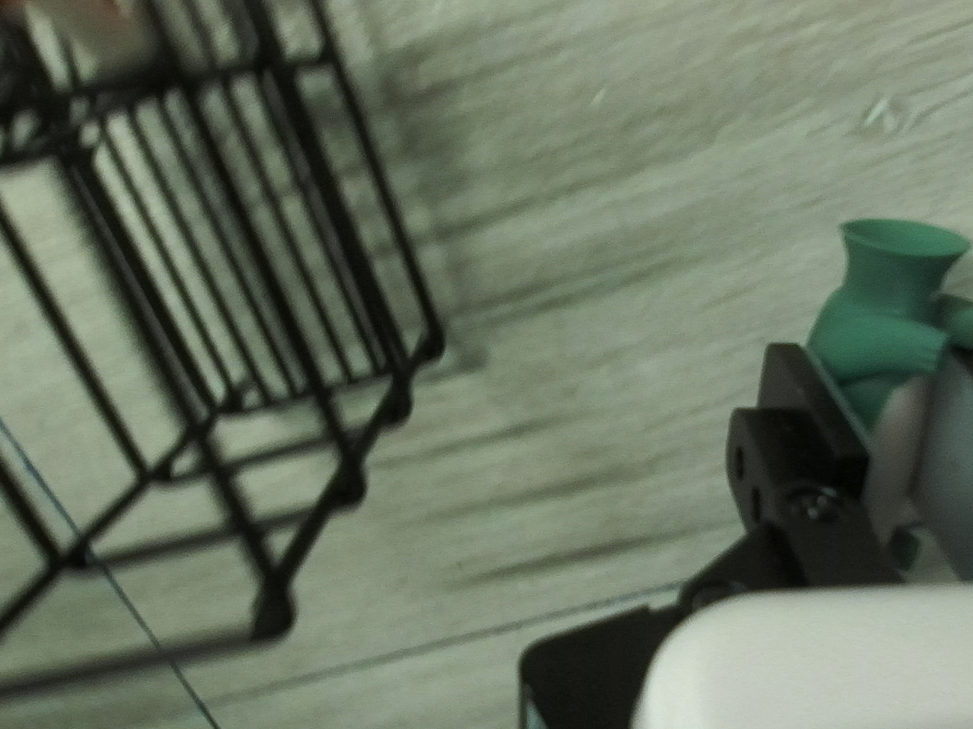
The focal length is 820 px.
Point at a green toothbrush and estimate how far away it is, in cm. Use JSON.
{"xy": [878, 328], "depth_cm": 14.4}
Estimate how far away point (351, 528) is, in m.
0.217
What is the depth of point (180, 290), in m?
0.191
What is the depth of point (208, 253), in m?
0.189
